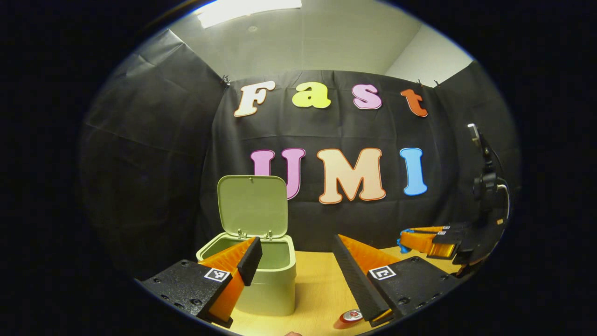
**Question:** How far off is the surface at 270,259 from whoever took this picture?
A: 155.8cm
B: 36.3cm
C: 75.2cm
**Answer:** B

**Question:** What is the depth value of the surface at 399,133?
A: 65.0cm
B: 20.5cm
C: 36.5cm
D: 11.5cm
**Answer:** A

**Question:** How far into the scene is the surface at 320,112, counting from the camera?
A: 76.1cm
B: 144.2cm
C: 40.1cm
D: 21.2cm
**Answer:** A

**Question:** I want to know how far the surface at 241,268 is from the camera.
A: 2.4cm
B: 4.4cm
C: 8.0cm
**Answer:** C

